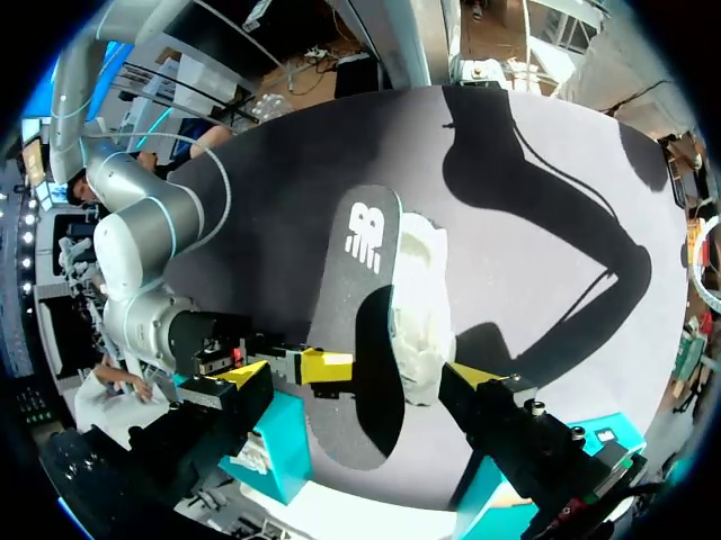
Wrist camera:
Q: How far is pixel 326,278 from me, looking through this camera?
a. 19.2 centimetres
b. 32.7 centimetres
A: a
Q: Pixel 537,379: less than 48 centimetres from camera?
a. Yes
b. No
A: a
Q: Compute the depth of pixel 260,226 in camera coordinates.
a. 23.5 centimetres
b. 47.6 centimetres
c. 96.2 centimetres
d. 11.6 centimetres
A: b
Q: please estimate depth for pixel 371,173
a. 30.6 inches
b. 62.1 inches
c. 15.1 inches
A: c
